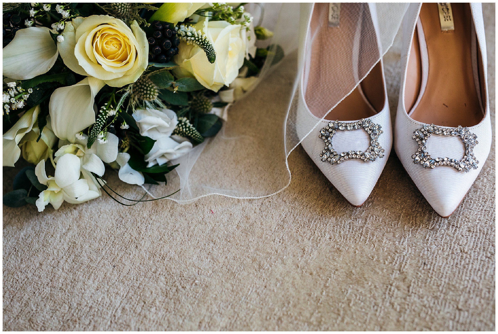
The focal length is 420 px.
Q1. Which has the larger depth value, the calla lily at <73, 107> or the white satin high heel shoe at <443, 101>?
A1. It's the white satin high heel shoe.

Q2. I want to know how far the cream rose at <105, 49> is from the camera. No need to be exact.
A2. The cream rose at <105, 49> sits about 311 millimeters away.

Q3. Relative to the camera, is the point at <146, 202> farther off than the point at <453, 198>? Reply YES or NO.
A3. YES

